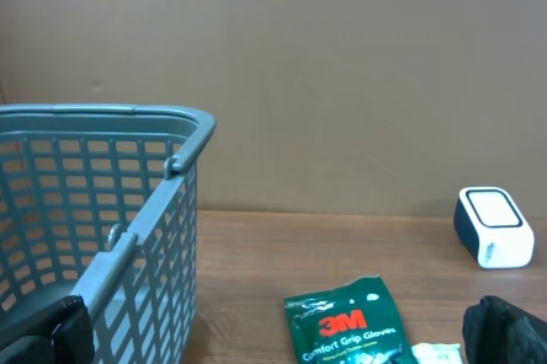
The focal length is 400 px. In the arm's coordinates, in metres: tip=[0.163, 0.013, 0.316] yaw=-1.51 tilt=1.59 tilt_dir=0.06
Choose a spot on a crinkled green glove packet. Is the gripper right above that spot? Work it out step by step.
Crinkled green glove packet: at (352, 352)
Where the gripper would land: below the picture
Offset right in the picture ≈ 0.080 m
Offset up in the picture ≈ 0.247 m
Picture right, in the arm's axes = (cos(yaw), sin(yaw)) = (cos(-1.51), sin(-1.51)) = (0.061, -0.998)
Picture up, in the arm's axes = (-sin(yaw), cos(yaw)) = (0.998, 0.061)
Move = offset right × picture right + offset up × picture up = 0.080 × (0.061, -0.998) + 0.247 × (0.998, 0.061) = (0.251, -0.065) m
New position = tip + move = (0.163, 0.013) + (0.251, -0.065) = (0.414, -0.052) m
Length of the move = √(0.251² + (-0.065)²) = 0.259 m
Lined up (within 0.02 m)? 0.259 ≥ 0.02, so no
